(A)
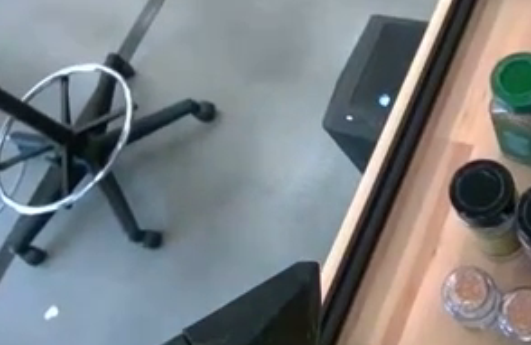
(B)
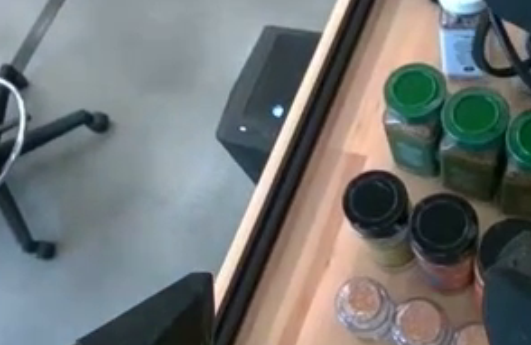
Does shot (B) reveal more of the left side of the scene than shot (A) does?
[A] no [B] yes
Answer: A
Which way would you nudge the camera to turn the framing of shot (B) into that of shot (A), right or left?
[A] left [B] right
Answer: A
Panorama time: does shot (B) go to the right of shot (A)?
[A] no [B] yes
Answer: B
